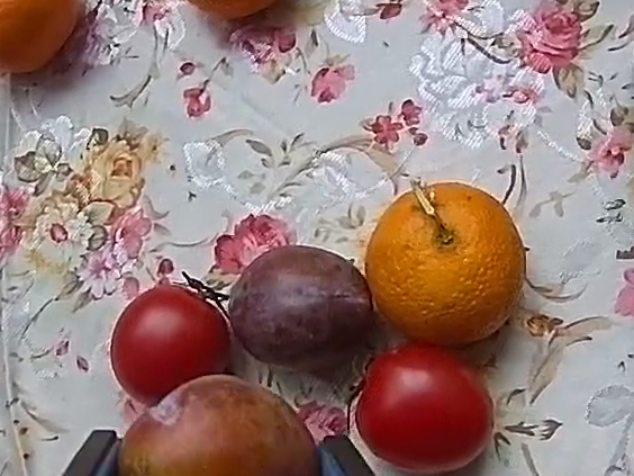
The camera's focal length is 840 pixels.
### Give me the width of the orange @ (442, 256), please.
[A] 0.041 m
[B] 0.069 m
A

